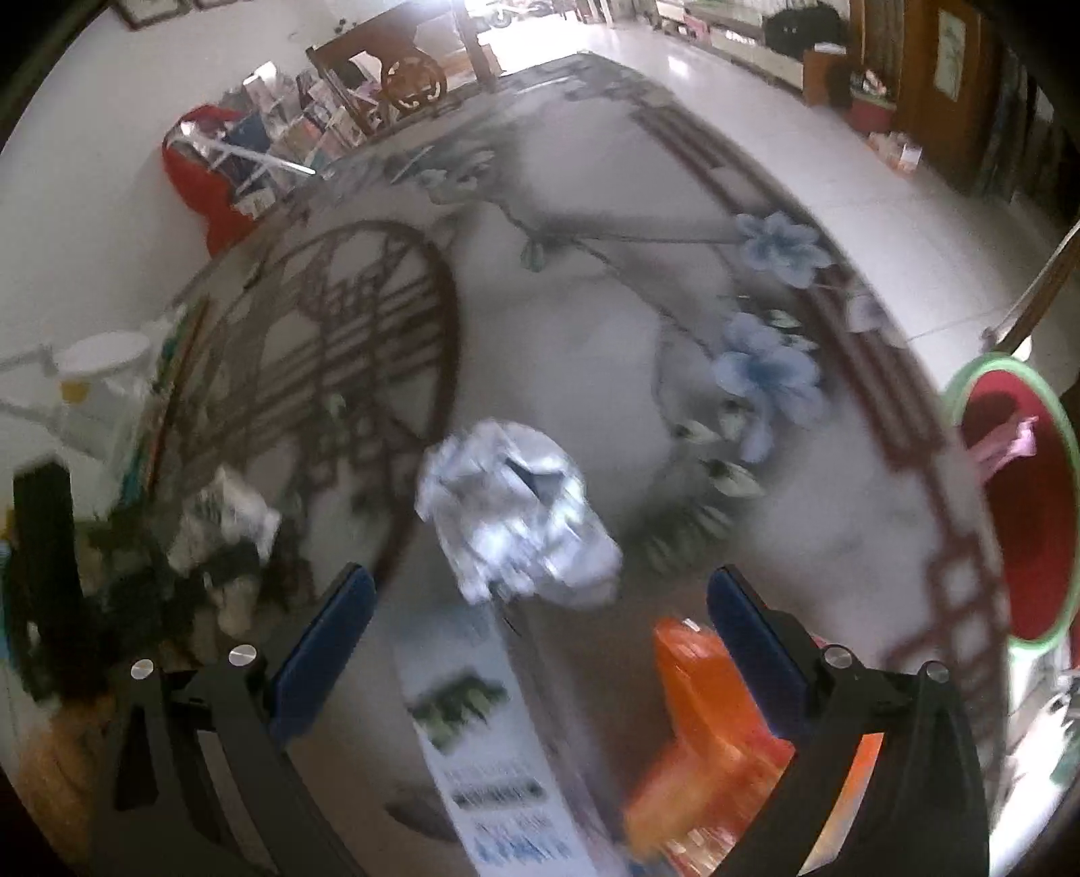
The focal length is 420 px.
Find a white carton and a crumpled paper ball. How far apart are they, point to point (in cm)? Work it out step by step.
White carton: at (500, 756), depth: about 11.4 cm
Crumpled paper ball: at (520, 513), depth: about 13.2 cm
Gap in the image plane: about 8.4 cm
Depth gap = 13.2 - 11.4 = 1.8 cm
Distance = sqrt(gap in the image plane^2 + depth gap^2) = sqrt(8.4^2 + 1.8^2) = 8.6 cm
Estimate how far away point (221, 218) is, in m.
0.66
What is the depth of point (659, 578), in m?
0.15
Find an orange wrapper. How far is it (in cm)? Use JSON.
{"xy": [716, 729], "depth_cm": 9.9}
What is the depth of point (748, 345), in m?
0.17
